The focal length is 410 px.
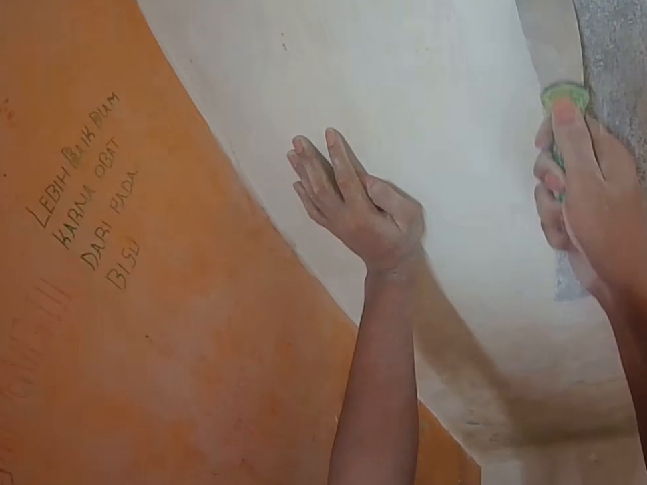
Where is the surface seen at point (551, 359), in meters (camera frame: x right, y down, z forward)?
(0.389, 0.214, 0.620)

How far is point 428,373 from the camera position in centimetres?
71.9

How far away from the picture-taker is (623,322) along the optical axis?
0.205m

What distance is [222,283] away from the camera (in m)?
0.377

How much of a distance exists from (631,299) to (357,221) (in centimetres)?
25.0

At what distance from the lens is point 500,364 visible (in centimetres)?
65.1

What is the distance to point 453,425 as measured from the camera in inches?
37.60

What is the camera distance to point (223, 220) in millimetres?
382

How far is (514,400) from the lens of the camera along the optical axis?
80.8 centimetres

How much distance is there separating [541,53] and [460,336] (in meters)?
0.466

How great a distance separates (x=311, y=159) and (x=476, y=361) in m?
0.489

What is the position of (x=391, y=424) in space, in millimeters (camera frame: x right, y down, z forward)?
(53, 163, 339)

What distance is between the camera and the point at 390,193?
1.254ft

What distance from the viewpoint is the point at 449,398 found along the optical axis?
0.809m

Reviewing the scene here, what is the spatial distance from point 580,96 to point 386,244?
0.745 ft

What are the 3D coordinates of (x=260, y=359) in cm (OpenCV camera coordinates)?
(-6.9, 12.0, 41.2)
